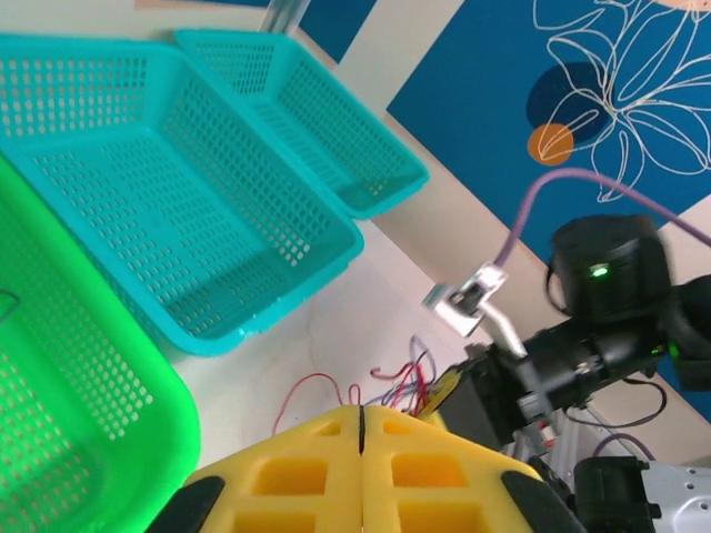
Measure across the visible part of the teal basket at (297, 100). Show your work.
True size ≈ 35.1 cm
Opposite edges: (222, 31), (399, 203)
Size in the image = √((399 - 222)² + (203 - 31)²) = 247 px
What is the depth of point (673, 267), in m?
0.612
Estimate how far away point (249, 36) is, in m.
0.653
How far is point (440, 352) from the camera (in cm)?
61.9
